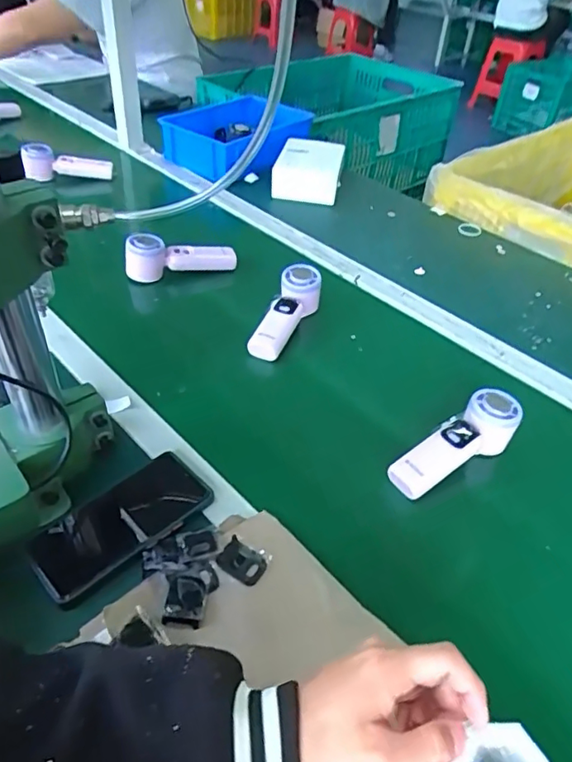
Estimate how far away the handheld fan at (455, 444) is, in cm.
59.7
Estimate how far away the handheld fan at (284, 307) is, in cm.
75.5
